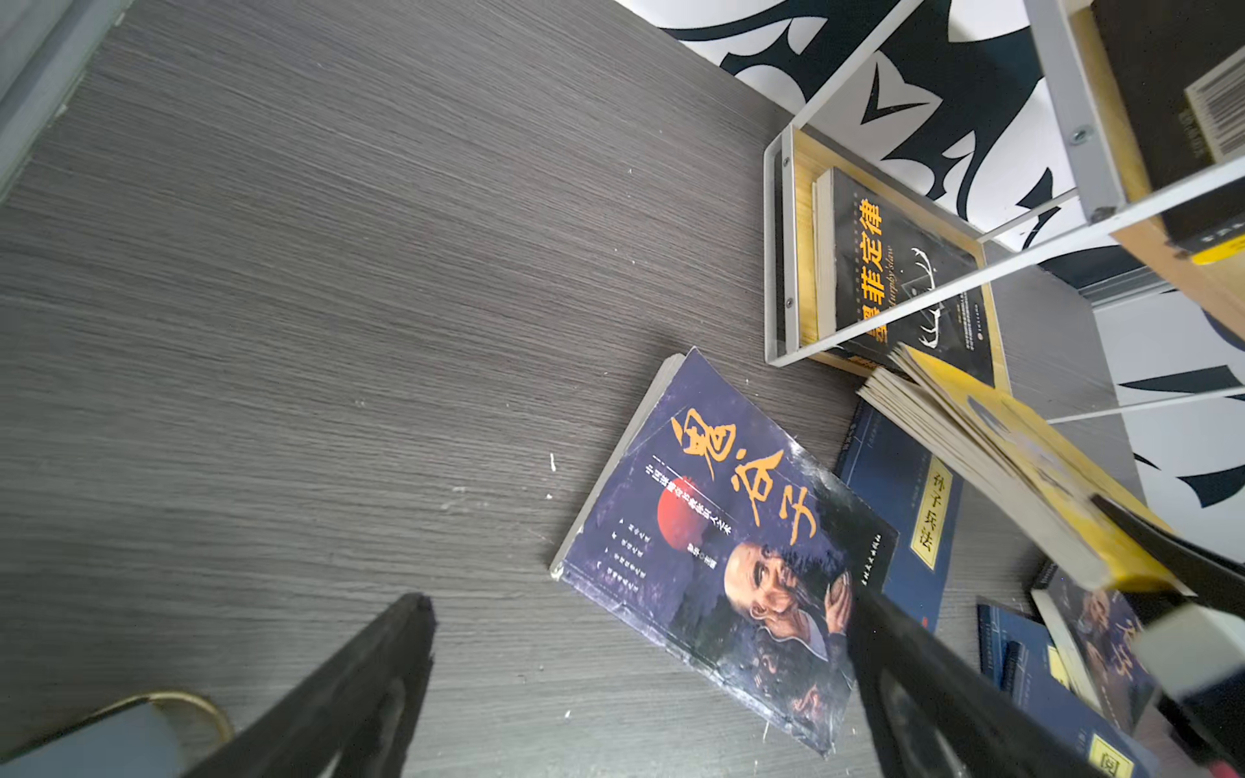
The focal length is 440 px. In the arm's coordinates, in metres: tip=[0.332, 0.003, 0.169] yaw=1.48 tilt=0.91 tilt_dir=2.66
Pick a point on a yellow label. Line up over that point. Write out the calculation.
Yellow label: at (927, 533)
Where the gripper would land: (503, 577)
Offset right in the picture ≈ 0.348 m
Offset up in the picture ≈ 0.023 m
Picture right, in the arm's axes = (cos(yaw), sin(yaw)) = (cos(1.48), sin(1.48)) = (0.091, 0.996)
Picture up, in the arm's axes = (-sin(yaw), cos(yaw)) = (-0.996, 0.091)
Move = offset right × picture right + offset up × picture up = 0.348 × (0.091, 0.996) + 0.023 × (-0.996, 0.091) = (0.009, 0.349) m
Goal = tip + move = (0.332, 0.003) + (0.009, 0.349) = (0.341, 0.352) m
Distance to move = √(0.009² + 0.349²) = 0.349 m
Lined up before the move (within 0.02 m)? 0.349 ≥ 0.02, so no
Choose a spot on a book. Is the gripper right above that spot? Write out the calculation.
Book: at (720, 544)
Where the gripper would land: (503, 577)
Offset right in the picture ≈ 0.126 m
Offset up in the picture ≈ 0.015 m
Picture right, in the arm's axes = (cos(yaw), sin(yaw)) = (cos(1.48), sin(1.48)) = (0.091, 0.996)
Picture up, in the arm's axes = (-sin(yaw), cos(yaw)) = (-0.996, 0.091)
Move = offset right × picture right + offset up × picture up = 0.126 × (0.091, 0.996) + 0.015 × (-0.996, 0.091) = (-0.003, 0.127) m
Goal = tip + move = (0.332, 0.003) + (-0.003, 0.127) = (0.329, 0.130) m
Distance to move = √((-0.003)² + 0.127²) = 0.127 m
Lined up (within 0.02 m)? 0.127 ≥ 0.02, so no
